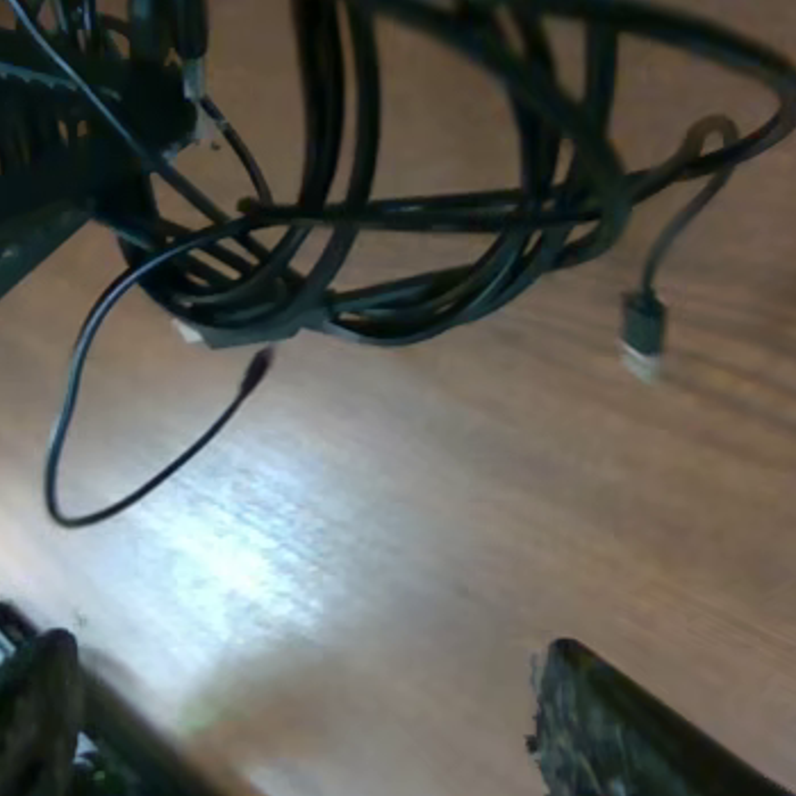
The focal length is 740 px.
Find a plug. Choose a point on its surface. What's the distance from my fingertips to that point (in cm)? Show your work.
Where the fingertips would meet: at (315, 672), depth ≈ 9.5 cm
Plug: at (644, 310), depth ≈ 26.3 cm
Forward = object depth - fingertip depth = 26.3 - 9.5 = 16.8 cm
Right of the fingertips ≈ 11.7 cm
Down from the fingertips ≈ -6.7 cm
Straight-line distance = √(forward² + right² + down²) = √(16.8² + 11.7² + (-6.7)²) = 21.5 cm
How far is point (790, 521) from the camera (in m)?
0.238
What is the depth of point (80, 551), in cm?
51.4
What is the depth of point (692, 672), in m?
0.260
